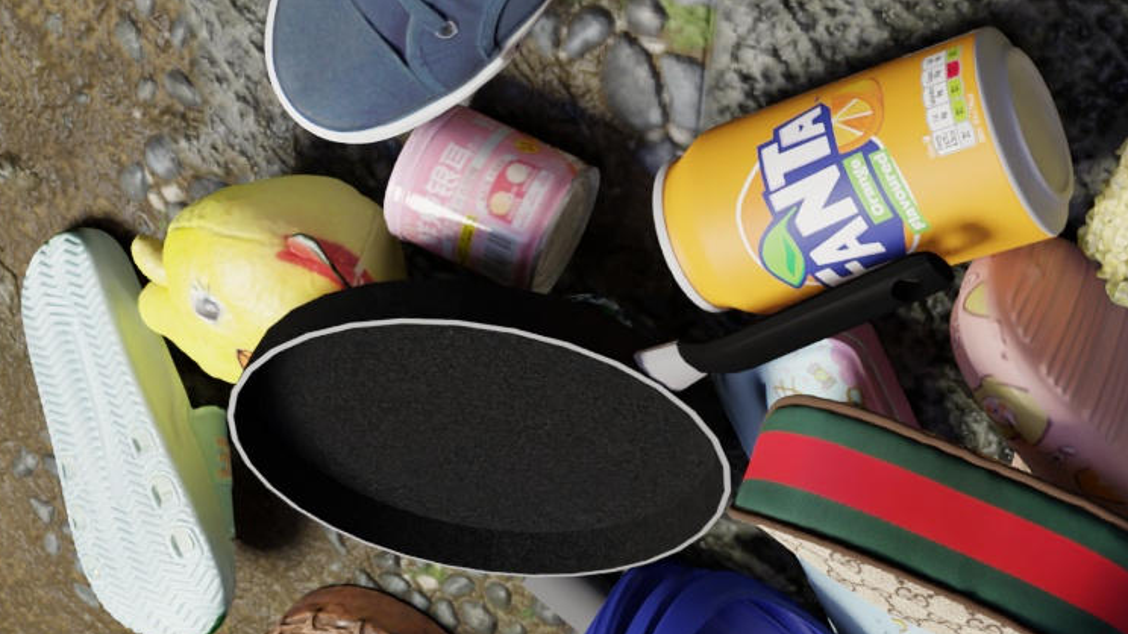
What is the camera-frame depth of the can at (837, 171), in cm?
53.2
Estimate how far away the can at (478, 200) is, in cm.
61.9
